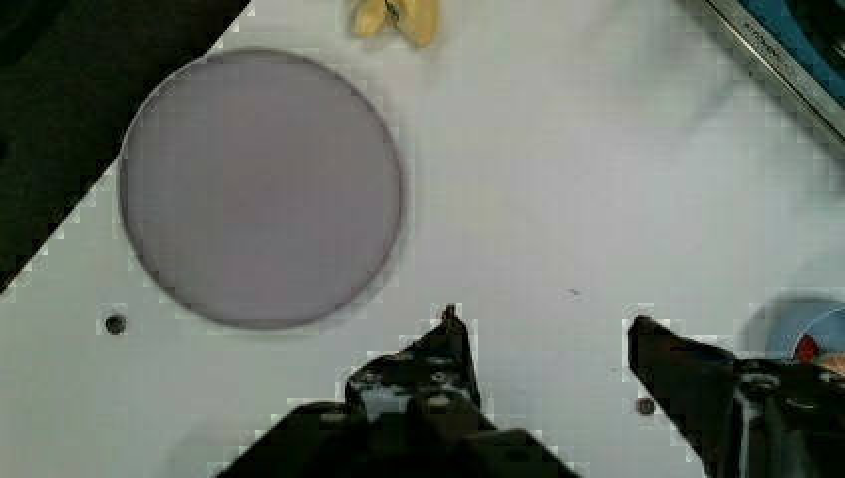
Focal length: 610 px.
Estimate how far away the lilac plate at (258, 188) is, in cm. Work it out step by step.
Actual span ≈ 23.4 cm
Opposite edges: (261, 48), (261, 327)
Span in the image = 327 - 48 = 279 px
Distance from the camera = focal length * actual span / span in the image = 610 * 23.4 / 279 = 51.2 cm
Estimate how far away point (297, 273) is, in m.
0.518
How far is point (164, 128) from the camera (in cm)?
50.5
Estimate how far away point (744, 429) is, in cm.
11.9
